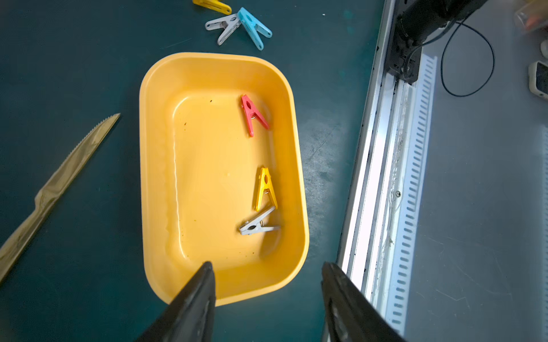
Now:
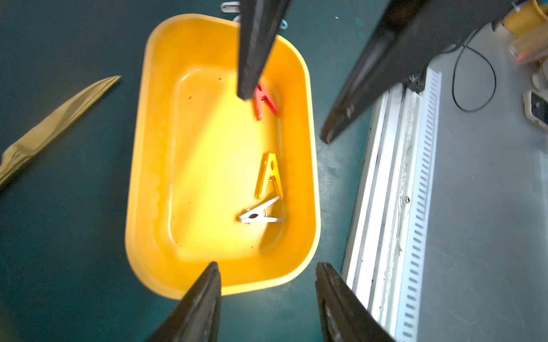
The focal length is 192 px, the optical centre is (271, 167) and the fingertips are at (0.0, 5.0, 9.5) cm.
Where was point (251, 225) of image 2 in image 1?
[250, 235]
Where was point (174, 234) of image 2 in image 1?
[184, 250]
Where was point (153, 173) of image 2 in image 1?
[160, 200]
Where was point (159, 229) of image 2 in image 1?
[171, 248]
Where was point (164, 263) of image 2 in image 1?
[178, 278]
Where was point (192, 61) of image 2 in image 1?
[184, 90]
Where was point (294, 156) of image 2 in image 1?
[285, 166]
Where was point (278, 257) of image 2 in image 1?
[276, 262]
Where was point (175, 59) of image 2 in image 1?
[167, 92]
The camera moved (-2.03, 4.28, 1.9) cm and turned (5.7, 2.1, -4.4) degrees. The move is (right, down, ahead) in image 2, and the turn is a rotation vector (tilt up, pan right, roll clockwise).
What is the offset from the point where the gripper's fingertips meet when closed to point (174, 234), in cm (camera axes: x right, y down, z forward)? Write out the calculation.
Same point in image 1: (184, 250)
Lens distortion: small, but non-square pixels can throw off triangulation
Depth ≈ 20.2 cm
Right of the camera ≈ -10.2 cm
Down from the camera ≈ 6.7 cm
Offset = (right, down, depth) - fingertips = (-10.2, 6.7, 20.2) - (0.0, 5.0, 9.5) = (-10.2, 1.7, 10.7) cm
Is that point where the fingertips would close? no
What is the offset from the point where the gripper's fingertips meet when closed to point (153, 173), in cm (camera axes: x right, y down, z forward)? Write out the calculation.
Same point in image 1: (160, 200)
Lens distortion: small
Without the rotation = (160, 200) rotated by (-5.7, -2.1, 4.4) degrees = (145, 212)
Disparity in y = 212 - 173 = 39 px
Pixels from centre = 212 - 167 = 45 px
Depth = (focal length * move down - pixels from centre * move ahead) / disparity = (192 * 4.28 - 45 * 1.9) / 39 = (821.76 - 85.5) / 39 = 736.26 / 39 = 18.9 cm
Right of the camera = (x - centre x) * depth / focal length = (153 - 271) * 18.9 / 192 = -11.6 cm
Down from the camera = (y - centre y) * depth / focal length = (173 - 167) * 18.9 / 192 = 0.6 cm
Offset = (right, down, depth) - fingertips = (-11.6, 0.6, 18.9) - (0.0, 5.0, 9.5) = (-11.6, -4.4, 9.4) cm
Is that point where the fingertips would close? no
